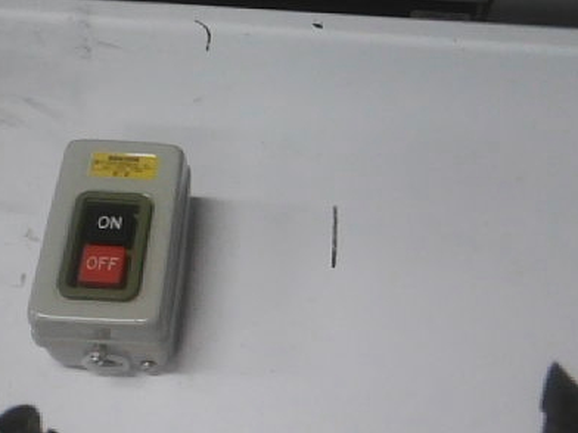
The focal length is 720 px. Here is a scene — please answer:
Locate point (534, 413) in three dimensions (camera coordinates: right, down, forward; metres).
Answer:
(0.112, 0.090, 0.331)

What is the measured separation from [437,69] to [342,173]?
3.92 inches

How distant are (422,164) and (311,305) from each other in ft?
0.360

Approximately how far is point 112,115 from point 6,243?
9.6 cm

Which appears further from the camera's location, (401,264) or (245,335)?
(401,264)

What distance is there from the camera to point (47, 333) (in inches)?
11.84

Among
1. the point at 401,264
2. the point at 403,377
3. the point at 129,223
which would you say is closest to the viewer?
the point at 129,223

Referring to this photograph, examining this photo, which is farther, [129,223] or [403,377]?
[403,377]

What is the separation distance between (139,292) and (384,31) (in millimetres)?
252

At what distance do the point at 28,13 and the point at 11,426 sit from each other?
0.406m

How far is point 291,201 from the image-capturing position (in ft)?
1.281

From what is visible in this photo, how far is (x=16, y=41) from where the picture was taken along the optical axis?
1.455ft

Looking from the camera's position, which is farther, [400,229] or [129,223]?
[400,229]

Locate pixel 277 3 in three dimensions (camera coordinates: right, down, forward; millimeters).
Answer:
(-7, -137, 479)

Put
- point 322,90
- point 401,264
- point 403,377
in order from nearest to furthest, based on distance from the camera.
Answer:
point 403,377 → point 401,264 → point 322,90

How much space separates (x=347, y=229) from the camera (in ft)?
1.254

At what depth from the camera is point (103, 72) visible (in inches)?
17.08

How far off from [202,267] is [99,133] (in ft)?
0.344

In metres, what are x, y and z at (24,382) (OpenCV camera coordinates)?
(-0.121, 0.076, 0.328)

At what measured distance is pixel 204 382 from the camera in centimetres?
33.2

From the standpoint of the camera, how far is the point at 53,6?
460mm

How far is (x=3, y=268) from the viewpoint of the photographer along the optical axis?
0.359 metres

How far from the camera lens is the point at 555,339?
1.156 feet
